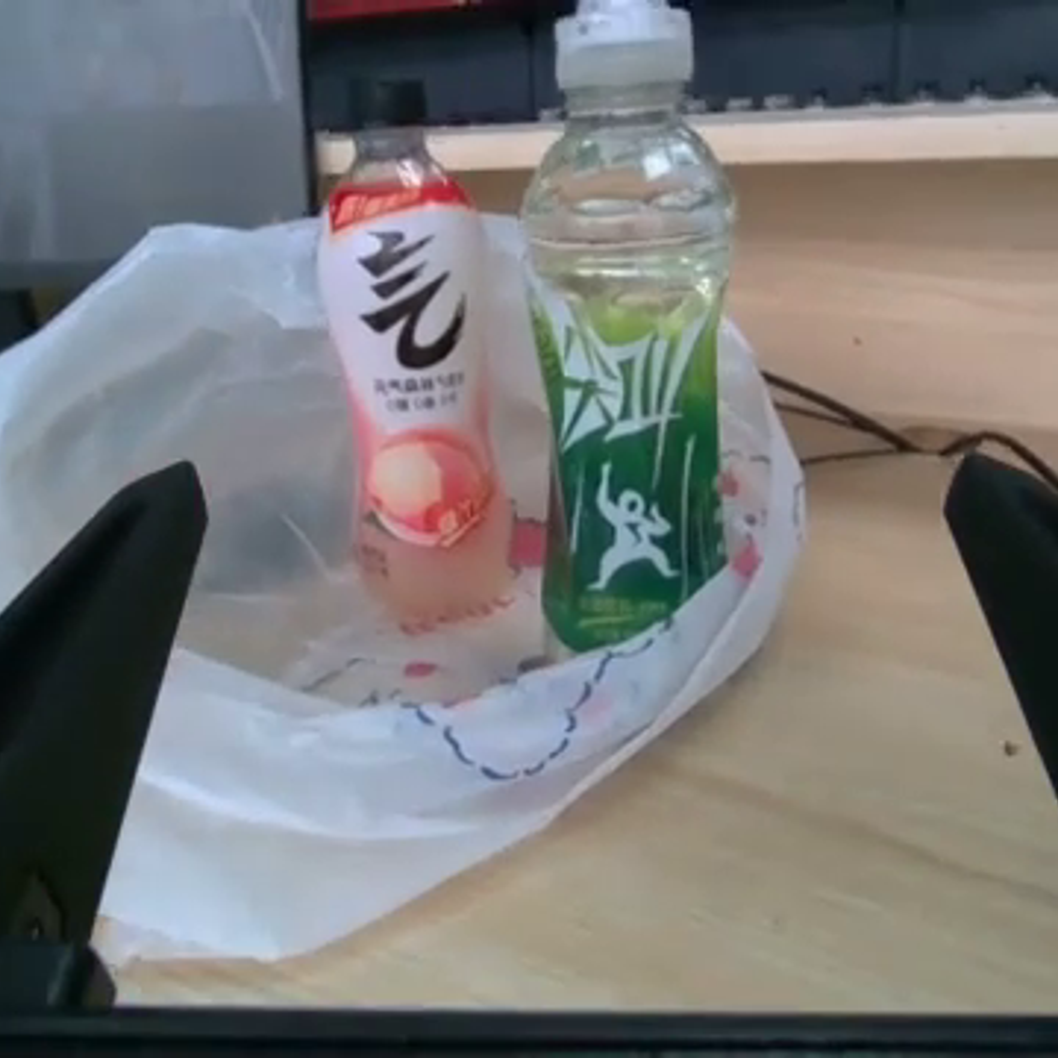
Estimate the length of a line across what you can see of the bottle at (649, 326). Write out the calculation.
Actual span ≈ 5.8 cm
Endpoints: (533, 326), (718, 326)
Span in pixels = 718 − 533 = 185 px
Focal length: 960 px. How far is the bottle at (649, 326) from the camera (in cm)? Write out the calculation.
Distance = focal length × actual span / span in pixels = 960 × 5.8 / 185 = 30.1 cm
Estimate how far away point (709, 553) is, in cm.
34.0
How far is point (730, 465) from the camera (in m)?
0.371
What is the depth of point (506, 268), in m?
0.426
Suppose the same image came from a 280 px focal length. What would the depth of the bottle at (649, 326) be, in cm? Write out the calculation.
Distance = focal length × actual span / span in pixels = 280 × 5.8 / 185 = 8.8 cm
